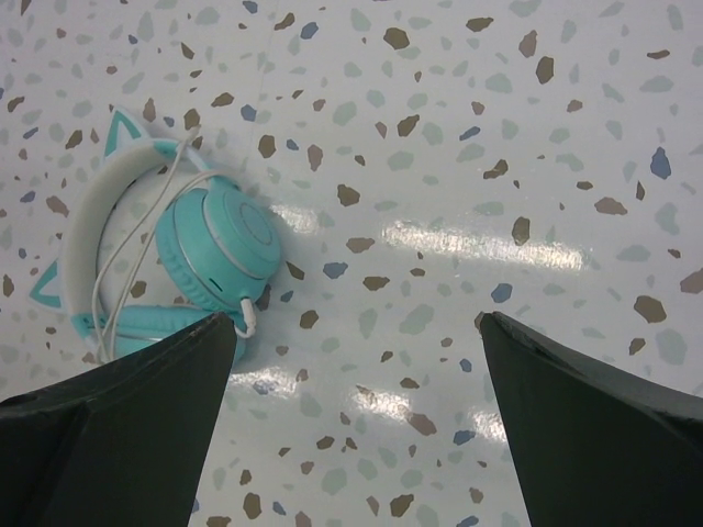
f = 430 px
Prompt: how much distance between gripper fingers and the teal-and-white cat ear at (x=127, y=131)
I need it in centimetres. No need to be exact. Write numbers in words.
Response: twenty-eight centimetres

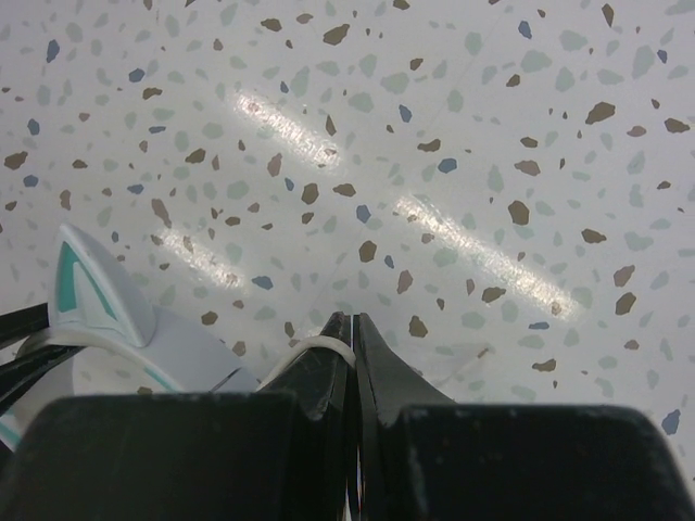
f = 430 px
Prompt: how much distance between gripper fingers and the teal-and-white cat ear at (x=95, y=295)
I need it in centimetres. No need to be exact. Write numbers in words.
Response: ten centimetres

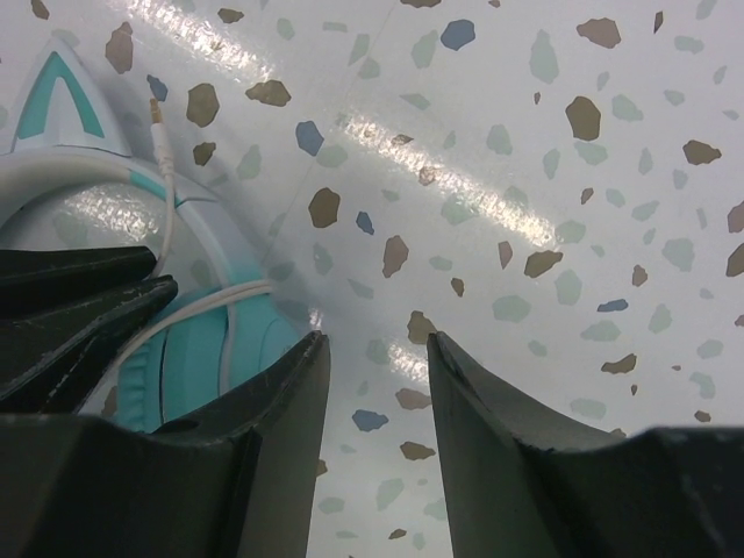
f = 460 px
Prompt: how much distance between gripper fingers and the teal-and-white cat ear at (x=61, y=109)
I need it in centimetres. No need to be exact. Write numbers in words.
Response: fifteen centimetres

